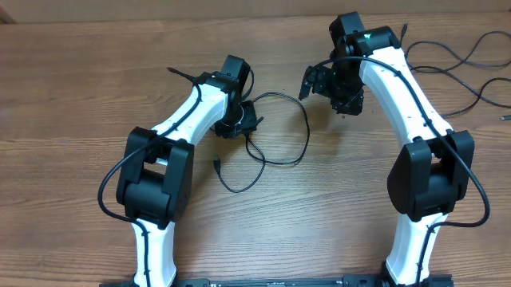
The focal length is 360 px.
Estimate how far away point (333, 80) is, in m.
0.737
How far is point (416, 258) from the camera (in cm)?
61.3
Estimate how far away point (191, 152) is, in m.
0.507
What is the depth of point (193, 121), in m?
0.564
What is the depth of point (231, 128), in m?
0.841
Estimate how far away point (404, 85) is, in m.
0.542
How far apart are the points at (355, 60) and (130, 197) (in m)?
0.420
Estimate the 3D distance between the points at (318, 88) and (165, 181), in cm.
39.8
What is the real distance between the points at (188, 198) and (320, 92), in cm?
36.4
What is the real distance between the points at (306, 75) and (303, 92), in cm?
3.9
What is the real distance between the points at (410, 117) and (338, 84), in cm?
23.5
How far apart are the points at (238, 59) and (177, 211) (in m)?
0.362
